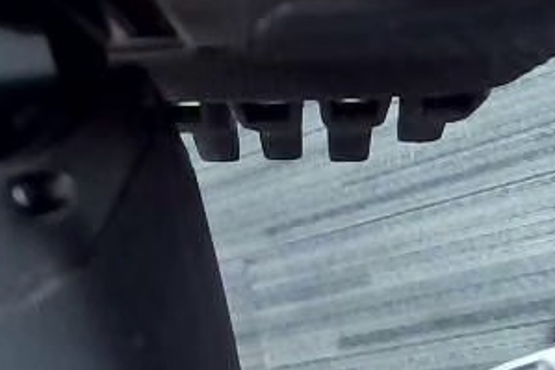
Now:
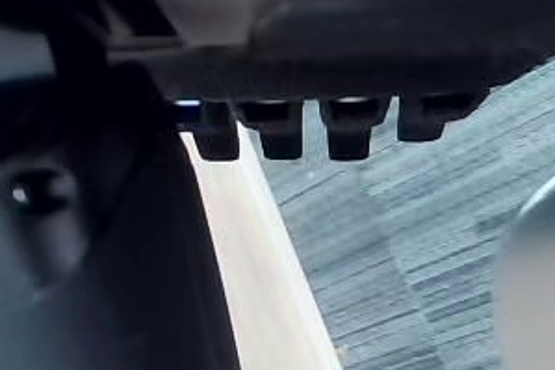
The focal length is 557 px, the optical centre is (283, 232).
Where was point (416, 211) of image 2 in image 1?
[289, 313]
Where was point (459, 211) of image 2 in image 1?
[326, 322]
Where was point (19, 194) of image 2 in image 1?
on the gripper
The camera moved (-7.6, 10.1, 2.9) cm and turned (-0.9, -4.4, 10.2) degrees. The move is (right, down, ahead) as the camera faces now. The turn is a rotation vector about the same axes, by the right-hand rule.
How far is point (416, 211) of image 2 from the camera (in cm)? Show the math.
In image 1: (289, 313)
Lens distortion: small
Corrected for the turn = (289, 313) rotated by (0.9, 4.4, -10.2) degrees = (345, 298)
Disparity in y = 298 − 211 = 87 px
Pixels from centre = 298 − 232 = 66 px
Depth = (focal length × move down − pixels from centre × move ahead) ÷ disparity = (557 × 10.1 − 66 × 2.9) ÷ 87 = (5625.7 − 191.4) ÷ 87 = 5434.3 ÷ 87 = 62.5 cm
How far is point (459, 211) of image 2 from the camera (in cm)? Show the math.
In image 1: (326, 322)
Lens distortion: small
Corrected for the turn = (326, 322) rotated by (0.9, 4.4, -10.2) degrees = (384, 301)
Disparity in y = 301 − 211 = 90 px
Pixels from centre = 301 − 232 = 69 px
Depth = (focal length × move down − pixels from centre × move ahead) ÷ disparity = (557 × 10.1 − 69 × 2.9) ÷ 90 = (5625.7 − 200.1) ÷ 90 = 5425.6 ÷ 90 = 60.3 cm
